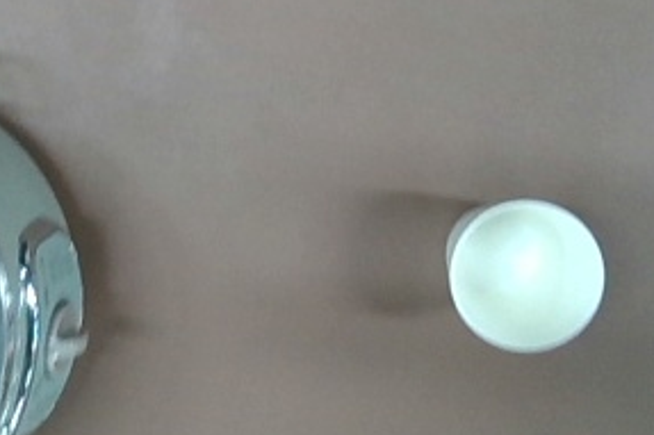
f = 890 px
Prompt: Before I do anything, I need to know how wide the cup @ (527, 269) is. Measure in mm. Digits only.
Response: 77

